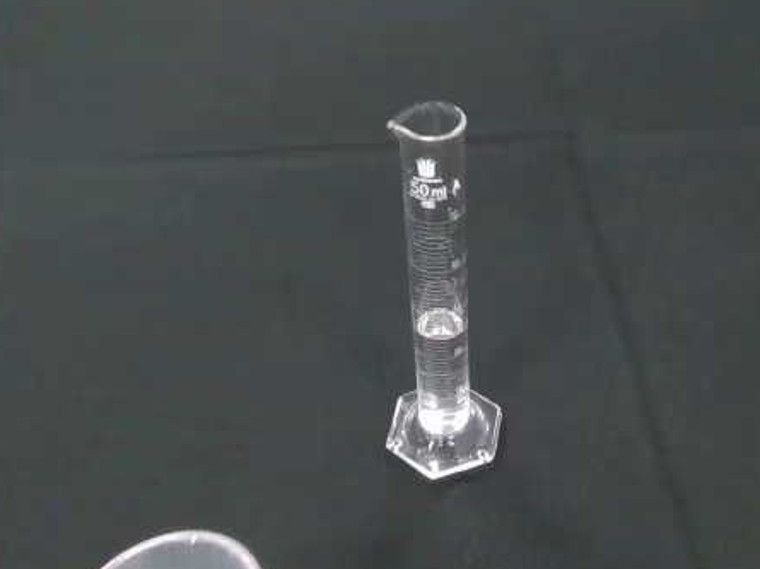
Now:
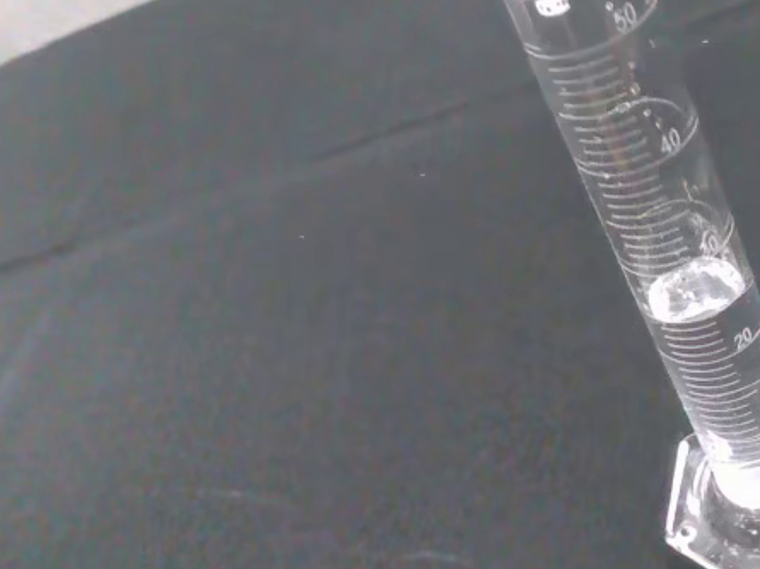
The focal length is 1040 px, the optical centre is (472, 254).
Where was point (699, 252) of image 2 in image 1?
[451, 308]
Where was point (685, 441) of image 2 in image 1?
[401, 397]
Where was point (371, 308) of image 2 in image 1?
[196, 282]
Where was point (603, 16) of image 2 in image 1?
[446, 212]
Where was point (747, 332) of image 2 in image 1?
[459, 349]
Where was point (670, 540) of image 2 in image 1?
[388, 445]
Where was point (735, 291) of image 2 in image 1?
[459, 329]
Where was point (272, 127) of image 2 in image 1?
[100, 118]
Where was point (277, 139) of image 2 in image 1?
[106, 130]
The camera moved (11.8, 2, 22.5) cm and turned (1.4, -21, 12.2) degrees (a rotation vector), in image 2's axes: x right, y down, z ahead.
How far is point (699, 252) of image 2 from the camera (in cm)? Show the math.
Match in image 1: (451, 308)
Lens distortion: small
With the camera's turn undone = (451, 308) rotated by (-1.4, 21, -12.2) degrees = (861, 299)
Shift in x = 861 - 699 = 162 px
Pixels from centre = 861 - 472 = 389 px
Depth = (focal length × move right - pixels from centre × move ahead) / shift = (1040 × 11.8 - 389 × 22.5) / 162 = (12272 - 8752.5) / 162 = 3519.5 / 162 = 21.7 cm
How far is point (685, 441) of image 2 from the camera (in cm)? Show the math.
Match in image 1: (401, 397)
Lens distortion: small
With the camera's turn undone = (401, 397) rotated by (-1.4, 21, -12.2) degrees = (827, 401)
Shift in x = 827 - 685 = 142 px
Pixels from centre = 827 - 472 = 355 px
Depth = (focal length × move right - pixels from centre × move ahead) / shift = (1040 × 11.8 - 355 × 22.5) / 142 = (12272 - 7987.5) / 142 = 4284.5 / 142 = 30.2 cm
